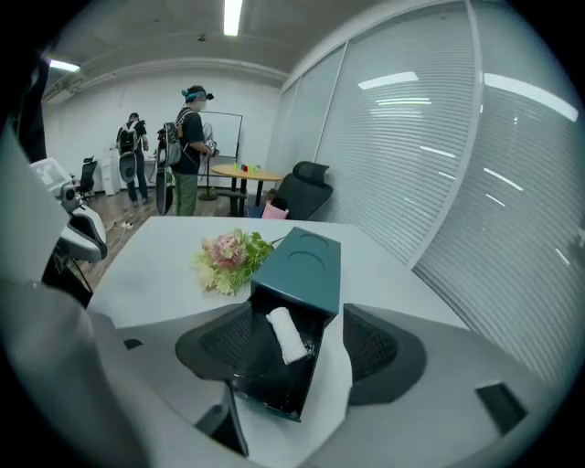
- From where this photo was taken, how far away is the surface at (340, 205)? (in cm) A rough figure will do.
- That's 95 centimetres.
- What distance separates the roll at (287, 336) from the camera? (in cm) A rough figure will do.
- 18 centimetres or so.
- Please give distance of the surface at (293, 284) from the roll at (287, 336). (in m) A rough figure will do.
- ~0.08 metres
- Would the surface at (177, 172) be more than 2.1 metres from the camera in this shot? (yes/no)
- no
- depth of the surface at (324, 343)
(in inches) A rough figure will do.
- The camera is 8 inches from the surface at (324, 343).
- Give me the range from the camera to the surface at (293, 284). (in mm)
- 230 millimetres, roughly.
